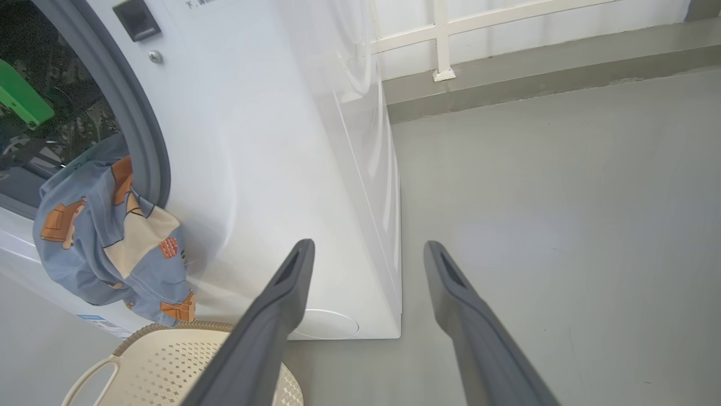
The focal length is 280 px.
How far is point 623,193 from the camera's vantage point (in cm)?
47.8

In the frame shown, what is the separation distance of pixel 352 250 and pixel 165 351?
0.37m

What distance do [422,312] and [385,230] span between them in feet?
0.56

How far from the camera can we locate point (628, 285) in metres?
0.37

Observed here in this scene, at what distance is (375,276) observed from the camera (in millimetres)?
284

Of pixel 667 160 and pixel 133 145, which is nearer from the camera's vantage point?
pixel 133 145

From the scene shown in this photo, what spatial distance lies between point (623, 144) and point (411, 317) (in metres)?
0.58

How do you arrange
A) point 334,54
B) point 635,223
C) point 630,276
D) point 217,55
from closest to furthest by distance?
1. point 217,55
2. point 334,54
3. point 630,276
4. point 635,223

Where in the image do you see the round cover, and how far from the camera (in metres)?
[330,324], 0.372 metres

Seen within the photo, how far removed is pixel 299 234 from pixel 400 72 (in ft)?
2.69

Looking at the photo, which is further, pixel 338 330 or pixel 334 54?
pixel 338 330

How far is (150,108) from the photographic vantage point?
0.20m

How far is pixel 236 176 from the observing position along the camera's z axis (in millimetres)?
207

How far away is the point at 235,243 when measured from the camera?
0.26 metres

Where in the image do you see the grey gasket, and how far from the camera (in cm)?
(140,129), 20.5 cm

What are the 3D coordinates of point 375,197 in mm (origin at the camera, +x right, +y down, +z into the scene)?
(17, -6, 309)

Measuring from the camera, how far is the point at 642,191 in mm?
468

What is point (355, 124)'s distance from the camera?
24.9 cm

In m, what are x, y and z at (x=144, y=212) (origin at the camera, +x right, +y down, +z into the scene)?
(-0.209, 0.010, 0.258)
